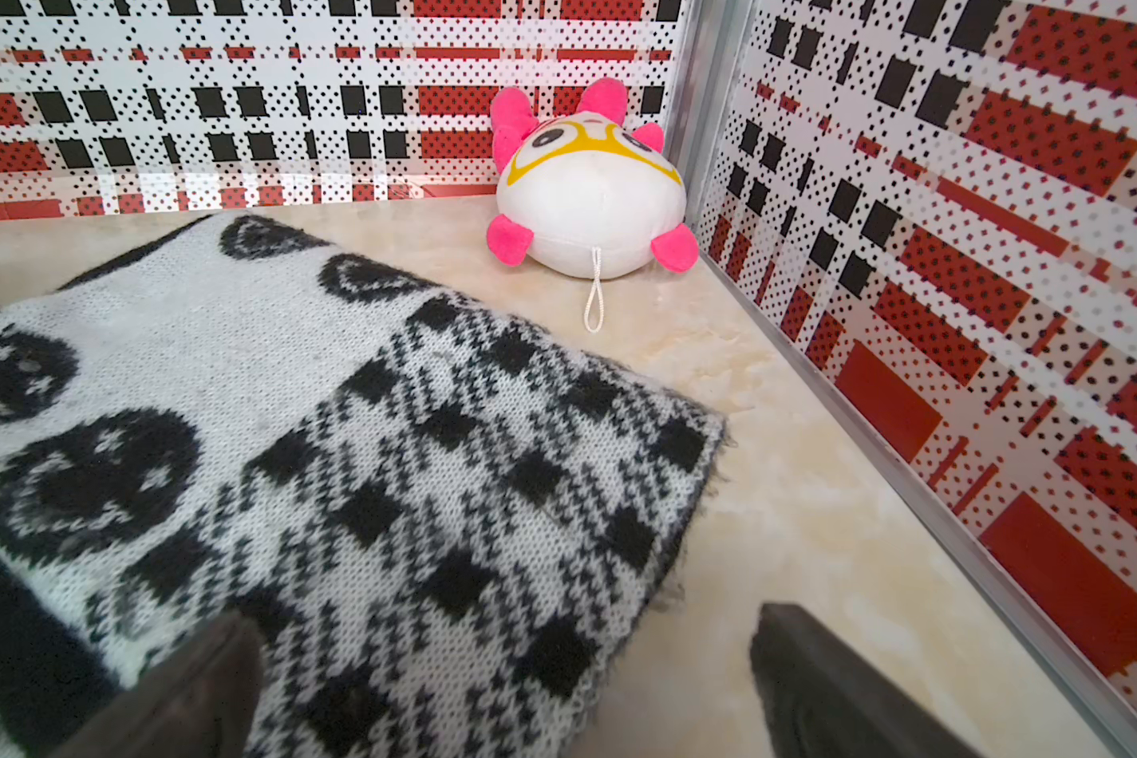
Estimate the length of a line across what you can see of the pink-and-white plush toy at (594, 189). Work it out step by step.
Actual size ~ 12.7 cm
Edges: (497, 199), (681, 181)
Size in pixels = sqrt((681 - 497)**2 + (199 - 181)**2) = 185 px
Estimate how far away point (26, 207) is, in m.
0.435
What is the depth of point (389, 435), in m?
0.216
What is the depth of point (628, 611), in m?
0.176
